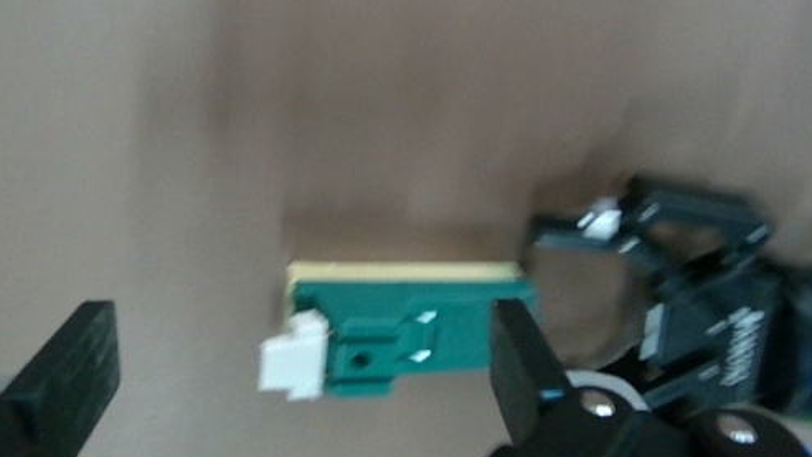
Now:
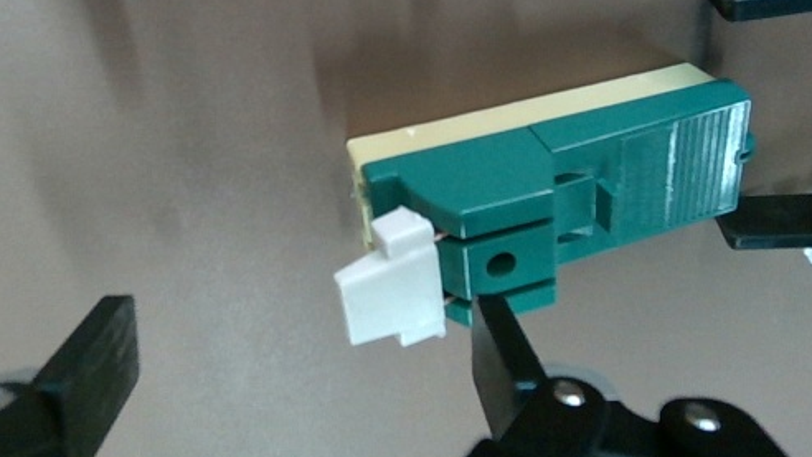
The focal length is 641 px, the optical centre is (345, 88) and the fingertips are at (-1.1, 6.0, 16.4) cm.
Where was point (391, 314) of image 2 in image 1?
[289, 375]
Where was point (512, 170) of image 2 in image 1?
[382, 303]
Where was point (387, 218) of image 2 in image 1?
[302, 314]
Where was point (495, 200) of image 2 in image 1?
[368, 320]
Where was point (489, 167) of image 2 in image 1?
[369, 298]
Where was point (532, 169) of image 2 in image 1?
[393, 305]
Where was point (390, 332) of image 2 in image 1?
[286, 386]
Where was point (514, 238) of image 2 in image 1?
[373, 347]
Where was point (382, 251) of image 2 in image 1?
[294, 334]
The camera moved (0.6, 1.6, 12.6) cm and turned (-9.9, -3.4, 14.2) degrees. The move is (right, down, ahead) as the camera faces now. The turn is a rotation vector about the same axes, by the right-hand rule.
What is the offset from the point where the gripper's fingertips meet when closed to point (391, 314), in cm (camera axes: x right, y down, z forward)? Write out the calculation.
Match in image 1: (289, 375)
Lens distortion: small
With the camera's turn undone = (289, 375) rotated by (9.9, 3.4, -14.2) degrees = (384, 251)
Shift in y = 251 - 314 = -63 px
Pixels from centre = 251 - 88 = 163 px
Depth = (focal length · move down - pixels from centre · move ahead) / shift = (641 · 1.6 - 163 · 12.6) / (-63) = (1025.6 - 2053.8) / (-63) = -1028.2 / (-63) = 16.3 cm
Right of the camera = (x - centre x) · depth / focal length = (391 - 345) · 16.3 / 641 = 1.2 cm
Down from the camera = (y - centre y) · depth / focal length = (314 - 88) · 16.3 / 641 = 5.7 cm
Offset = (right, down, depth) - fingertips = (1.2, 5.7, 16.3) - (-1.1, 6.0, 16.4) = (2.3, -0.3, -0.1) cm
Between the fingers? maybe
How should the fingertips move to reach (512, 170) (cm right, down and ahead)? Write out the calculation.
Match in image 1: (382, 303)
Lens distortion: small
With the camera's turn undone = (382, 303) rotated by (9.9, 3.4, -14.2) degrees = (455, 168)
Shift in x = 455 - 512 = -57 px
Pixels from centre = 455 - 345 = 110 px
Depth = (focal length · move right - pixels from centre · move ahead) / shift = (641 · 0.6 - 110 · 12.6) / (-57) = (384.6 - 1386) / (-57) = -1001.4 / (-57) = 17.6 cm
Right of the camera = (x - centre x) · depth / focal length = (512 - 345) · 17.6 / 641 = 4.6 cm
Down from the camera = (y - centre y) · depth / focal length = (170 - 88) · 17.6 / 641 = 2.3 cm
Offset = (right, down, depth) - fingertips = (4.6, 2.3, 17.6) - (-1.1, 6.0, 16.4) = (5.7, -3.7, 1.2) cm
Between the fingers? no
